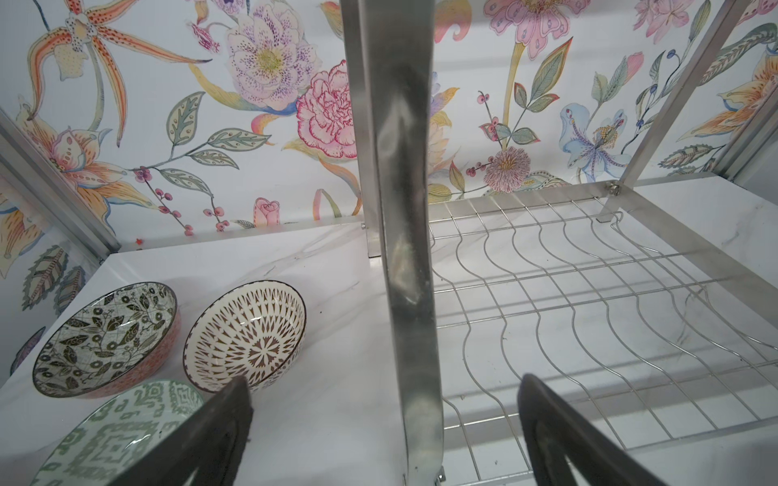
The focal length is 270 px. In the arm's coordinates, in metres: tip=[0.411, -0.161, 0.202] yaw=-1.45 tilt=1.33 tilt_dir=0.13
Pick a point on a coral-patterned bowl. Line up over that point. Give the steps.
Coral-patterned bowl: at (109, 346)
Going straight down, the gripper lands: below the image
Gap right in the image ≈ -0.311 m
Gap up in the image ≈ 0.123 m
Image right, in the arm's axes = (cos(yaw), sin(yaw)) = (cos(-1.45), sin(-1.45)) = (0.121, -0.993)
Image up, in the arm's axes = (-sin(yaw), cos(yaw)) = (0.993, 0.121)
Move = gap right · image right + gap up · image up = -0.311 · (0.121, -0.993) + 0.123 · (0.993, 0.121) = (0.085, 0.324) m
Goal = tip + move = (0.411, -0.161) + (0.085, 0.324) = (0.496, 0.163) m
Length of the move = √(0.085² + 0.324²) = 0.335 m
Lined up to begin with (within 0.02 m)? 0.335 ≥ 0.02, so no
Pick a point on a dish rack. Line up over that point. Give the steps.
Dish rack: at (563, 284)
Going straight down, the gripper lands: below the image
Gap right in the image ≈ 0.232 m
Gap up in the image ≈ 0.191 m
Image right, in the arm's axes = (cos(yaw), sin(yaw)) = (cos(-1.45), sin(-1.45)) = (0.121, -0.993)
Image up, in the arm's axes = (-sin(yaw), cos(yaw)) = (0.993, 0.121)
Move = gap right · image right + gap up · image up = 0.232 · (0.121, -0.993) + 0.191 · (0.993, 0.121) = (0.218, -0.207) m
Goal = tip + move = (0.411, -0.161) + (0.218, -0.207) = (0.629, -0.368) m
Length of the move = √(0.218² + (-0.207)²) = 0.301 m
Lined up to begin with (within 0.02 m)? 0.301 ≥ 0.02, so no
